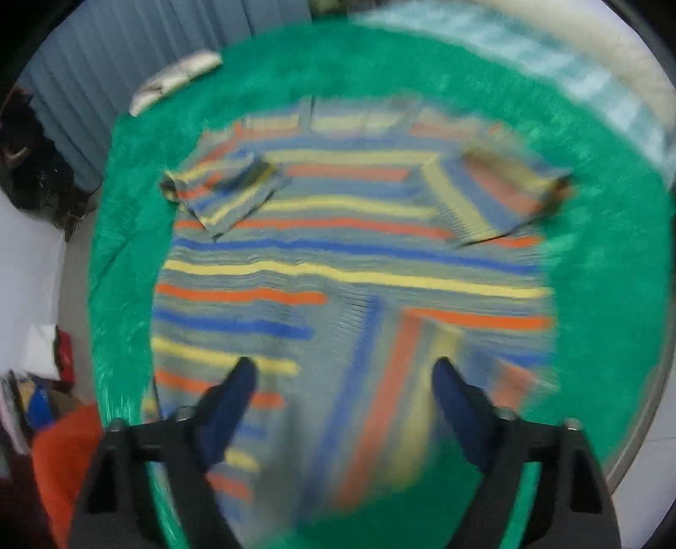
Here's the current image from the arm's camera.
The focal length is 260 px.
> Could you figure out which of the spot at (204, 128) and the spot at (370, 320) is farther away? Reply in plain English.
The spot at (204, 128) is deeper.
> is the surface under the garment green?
yes
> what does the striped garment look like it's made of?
knitted fabric
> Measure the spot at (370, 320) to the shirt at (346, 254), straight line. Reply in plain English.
5.9 cm
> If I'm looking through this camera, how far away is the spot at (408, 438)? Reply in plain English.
It's about 14.5 cm away.
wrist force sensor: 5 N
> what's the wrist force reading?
The wrist force sensor reads 5 N.
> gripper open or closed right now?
open
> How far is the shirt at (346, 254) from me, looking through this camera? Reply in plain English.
It's 20.7 cm away.
